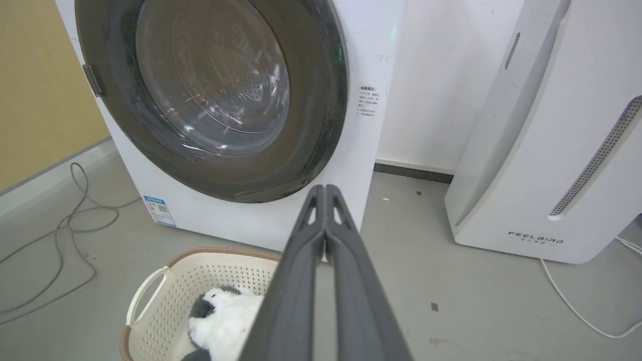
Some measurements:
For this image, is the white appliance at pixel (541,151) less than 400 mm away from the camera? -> No
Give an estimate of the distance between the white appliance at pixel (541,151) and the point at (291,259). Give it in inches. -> 25.6 in
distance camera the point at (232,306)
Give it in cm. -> 47.3 cm
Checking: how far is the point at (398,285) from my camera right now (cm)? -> 64.5 cm
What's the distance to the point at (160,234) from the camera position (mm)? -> 746 mm
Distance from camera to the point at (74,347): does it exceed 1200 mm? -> No
